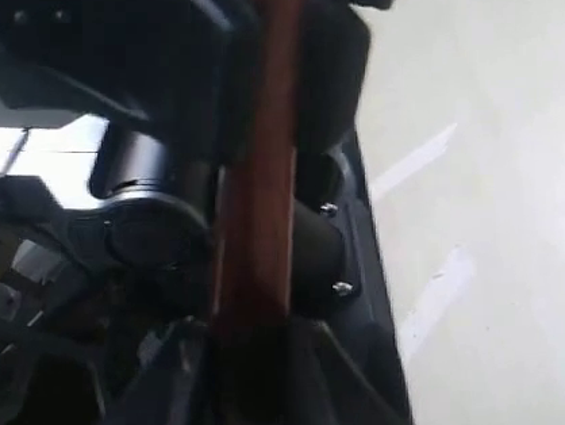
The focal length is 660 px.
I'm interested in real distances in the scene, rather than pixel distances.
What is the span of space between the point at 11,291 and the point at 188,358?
13.752ft

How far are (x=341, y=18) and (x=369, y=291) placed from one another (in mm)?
299

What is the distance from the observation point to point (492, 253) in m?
0.365

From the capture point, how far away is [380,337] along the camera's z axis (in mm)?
378

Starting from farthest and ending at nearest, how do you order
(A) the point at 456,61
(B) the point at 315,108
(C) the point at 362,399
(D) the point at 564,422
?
(A) the point at 456,61, (D) the point at 564,422, (B) the point at 315,108, (C) the point at 362,399

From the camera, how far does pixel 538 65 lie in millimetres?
421

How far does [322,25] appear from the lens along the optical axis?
10.9cm

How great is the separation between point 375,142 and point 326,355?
416 mm

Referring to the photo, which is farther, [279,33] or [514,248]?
[514,248]

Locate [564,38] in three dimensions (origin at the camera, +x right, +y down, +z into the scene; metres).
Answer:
(0.173, -0.107, 0.418)

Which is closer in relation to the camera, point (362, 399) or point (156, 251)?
point (362, 399)

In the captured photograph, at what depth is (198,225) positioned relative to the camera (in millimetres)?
351

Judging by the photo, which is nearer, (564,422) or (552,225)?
(564,422)

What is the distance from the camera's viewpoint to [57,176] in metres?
0.358

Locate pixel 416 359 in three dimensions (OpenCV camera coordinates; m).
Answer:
(0.071, 0.078, 0.363)

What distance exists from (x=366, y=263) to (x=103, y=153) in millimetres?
171

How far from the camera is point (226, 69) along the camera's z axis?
9.9cm

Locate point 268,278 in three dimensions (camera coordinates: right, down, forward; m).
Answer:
(-0.002, 0.011, 0.108)

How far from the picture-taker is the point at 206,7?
0.096 meters

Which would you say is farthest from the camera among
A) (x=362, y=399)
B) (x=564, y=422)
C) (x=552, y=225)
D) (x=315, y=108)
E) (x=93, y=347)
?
(x=93, y=347)

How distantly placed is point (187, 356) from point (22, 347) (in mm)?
2073

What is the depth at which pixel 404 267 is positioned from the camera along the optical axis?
40.9 centimetres
